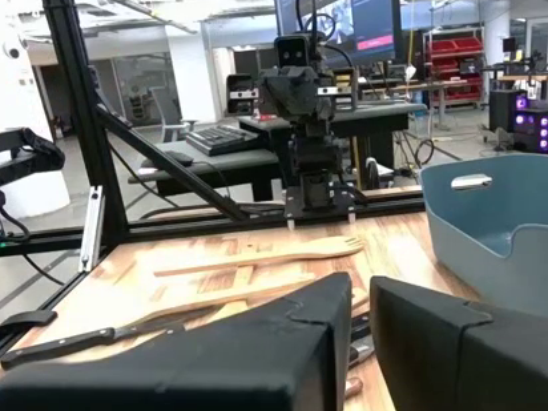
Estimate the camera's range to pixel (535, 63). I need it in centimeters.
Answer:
464.5 cm.
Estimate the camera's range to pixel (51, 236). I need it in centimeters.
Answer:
84.4 cm.
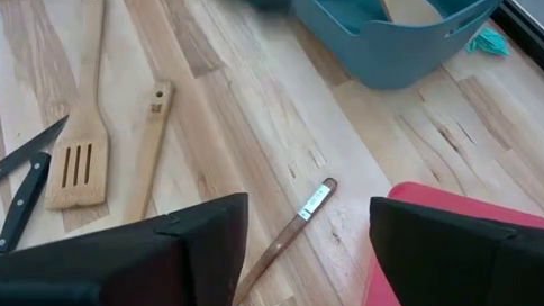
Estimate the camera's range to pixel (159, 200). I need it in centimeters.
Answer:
36.9 cm.
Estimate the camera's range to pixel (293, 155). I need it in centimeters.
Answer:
38.0 cm.
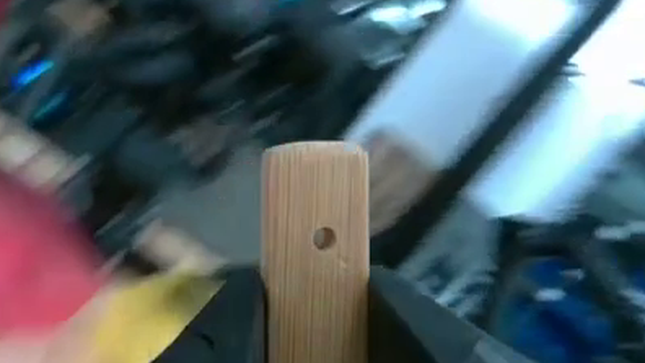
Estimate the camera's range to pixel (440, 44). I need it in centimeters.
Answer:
419.1 cm.
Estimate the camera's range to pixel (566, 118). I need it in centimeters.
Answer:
420.1 cm.
